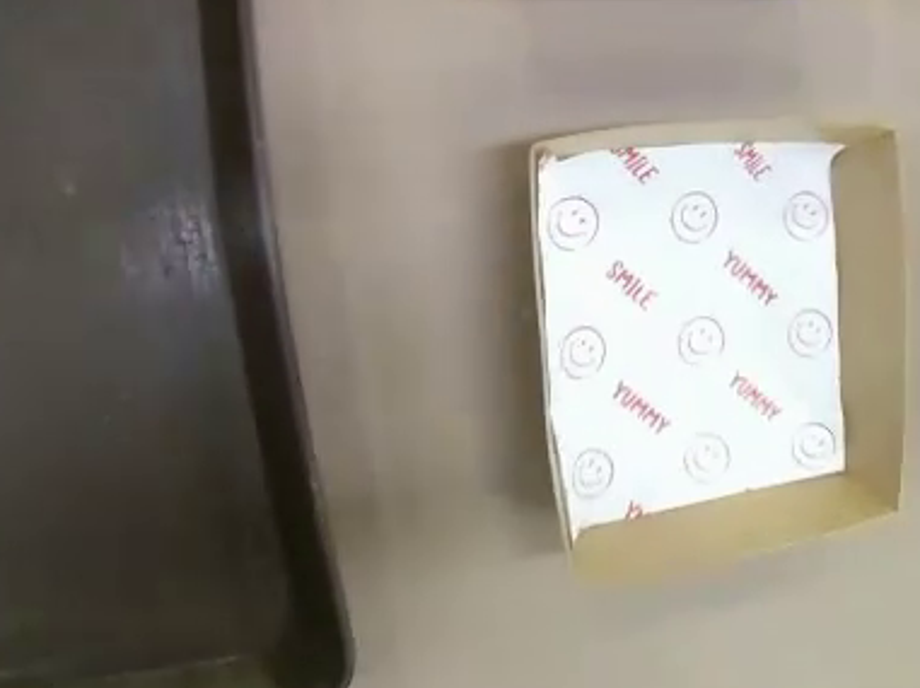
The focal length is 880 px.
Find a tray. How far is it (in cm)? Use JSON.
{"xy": [66, 491], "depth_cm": 25.8}
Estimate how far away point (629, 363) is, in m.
0.304
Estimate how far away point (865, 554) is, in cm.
35.8
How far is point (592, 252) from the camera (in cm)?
28.7
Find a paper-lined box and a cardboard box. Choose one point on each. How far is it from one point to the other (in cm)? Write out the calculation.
Paper-lined box: pixel (720, 261), depth ≈ 30.3 cm
Cardboard box: pixel (699, 537), depth ≈ 31.8 cm
Gap in the image plane ≈ 9.9 cm
Depth gap = 31.8 - 30.3 = 1.5 cm
Total distance = √(gap in the image plane² + depth gap²) = √(9.9² + 1.5²) = 10.0 cm
